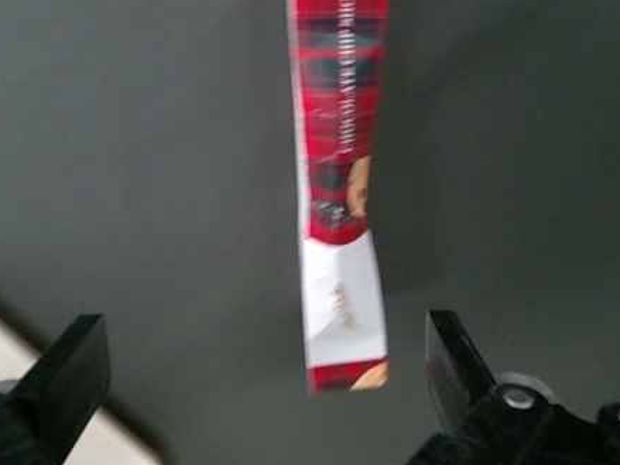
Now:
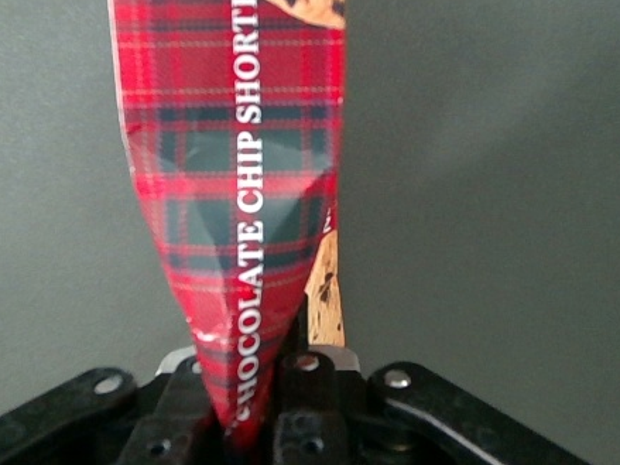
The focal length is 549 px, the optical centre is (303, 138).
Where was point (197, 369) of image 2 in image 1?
on the gripper
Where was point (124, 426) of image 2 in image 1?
on the gripper
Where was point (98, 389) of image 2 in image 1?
on the gripper
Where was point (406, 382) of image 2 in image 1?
on the gripper
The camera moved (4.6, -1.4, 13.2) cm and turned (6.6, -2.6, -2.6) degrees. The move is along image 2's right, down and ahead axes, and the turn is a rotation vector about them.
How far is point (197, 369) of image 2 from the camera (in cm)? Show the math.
Match in image 1: it moves with the camera, so can't triangulate
Estimated depth ≈ 11.4 cm
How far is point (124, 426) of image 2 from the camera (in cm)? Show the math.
Match in image 1: it moves with the camera, so can't triangulate
Estimated depth ≈ 10.4 cm
